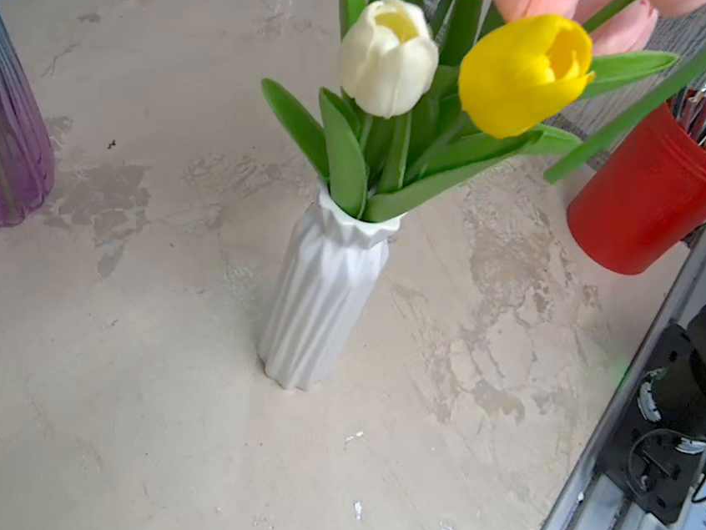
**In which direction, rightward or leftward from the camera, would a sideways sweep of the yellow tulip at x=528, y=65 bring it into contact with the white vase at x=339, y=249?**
leftward

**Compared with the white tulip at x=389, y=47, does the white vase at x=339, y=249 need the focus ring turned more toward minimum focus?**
no

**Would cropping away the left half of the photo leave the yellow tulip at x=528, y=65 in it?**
yes

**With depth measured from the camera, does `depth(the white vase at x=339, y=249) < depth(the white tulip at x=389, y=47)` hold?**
no

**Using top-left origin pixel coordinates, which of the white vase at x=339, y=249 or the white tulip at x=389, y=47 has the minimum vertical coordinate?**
the white tulip

